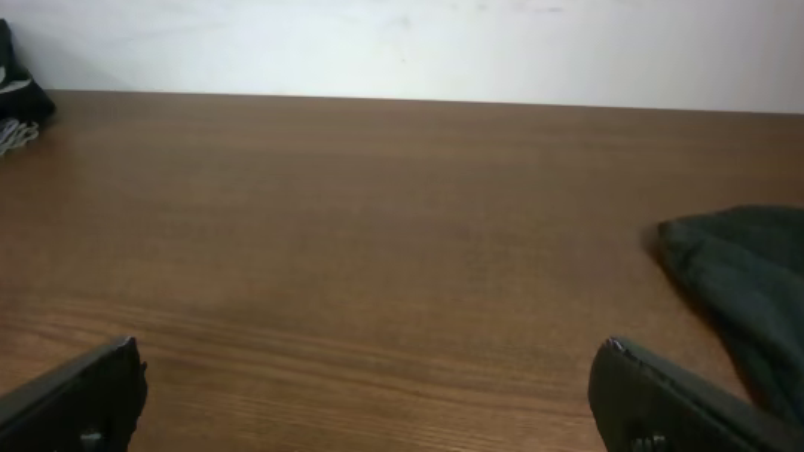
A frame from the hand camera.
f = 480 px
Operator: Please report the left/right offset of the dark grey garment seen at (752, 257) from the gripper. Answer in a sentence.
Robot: I need to move sideways to line up with the dark grey garment seen at (752, 257), and the move is 27 cm right.
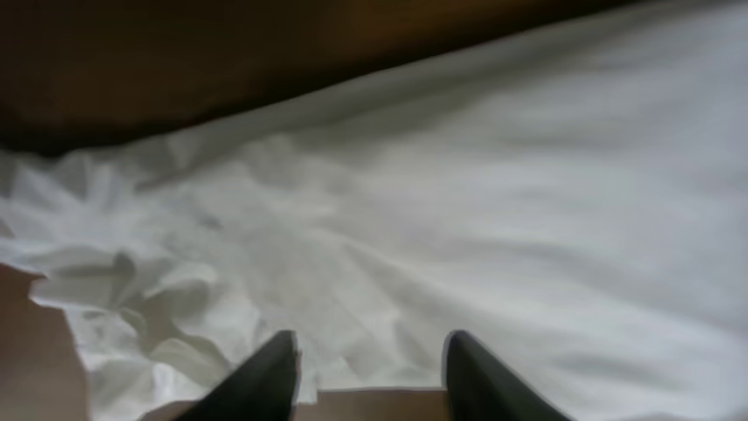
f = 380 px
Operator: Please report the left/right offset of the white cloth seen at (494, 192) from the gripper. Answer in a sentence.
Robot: I need to move sideways to line up with the white cloth, and the move is 6 cm right.
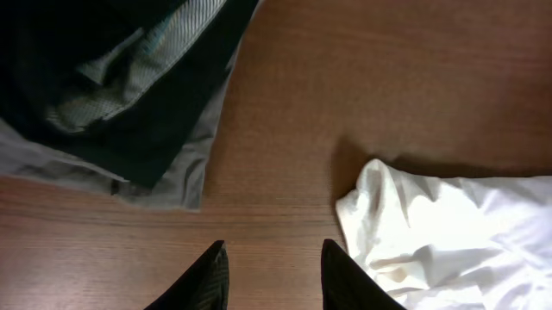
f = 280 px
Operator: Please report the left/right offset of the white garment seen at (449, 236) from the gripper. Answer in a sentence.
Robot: I need to move sideways to line up with the white garment, and the move is 18 cm right.
